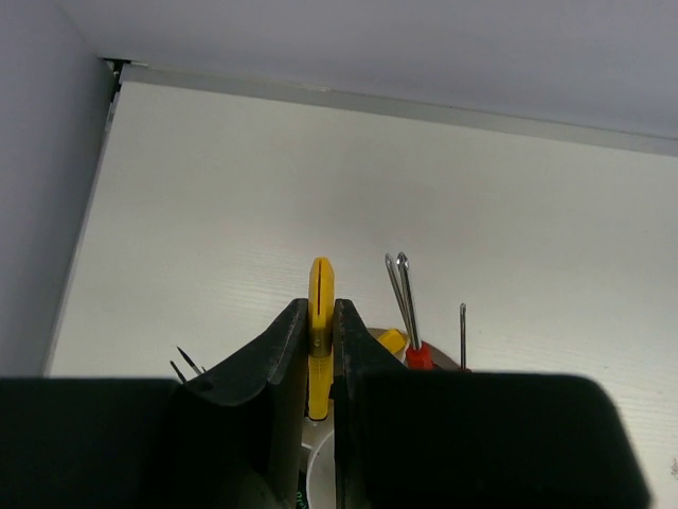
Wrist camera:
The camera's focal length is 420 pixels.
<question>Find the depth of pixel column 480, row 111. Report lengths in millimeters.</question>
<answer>Approximately 361 mm.</answer>
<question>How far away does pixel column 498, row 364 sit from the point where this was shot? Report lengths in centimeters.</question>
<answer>The depth is 31.6 cm.</answer>
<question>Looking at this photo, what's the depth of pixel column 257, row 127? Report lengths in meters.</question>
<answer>Looks like 0.350 m.</answer>
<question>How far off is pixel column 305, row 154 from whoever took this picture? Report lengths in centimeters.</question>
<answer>Maybe 34.6 cm.</answer>
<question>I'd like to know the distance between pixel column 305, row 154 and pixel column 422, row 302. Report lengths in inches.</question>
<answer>I'd say 6.1 in.</answer>
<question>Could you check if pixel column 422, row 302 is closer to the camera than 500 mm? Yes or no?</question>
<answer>yes</answer>
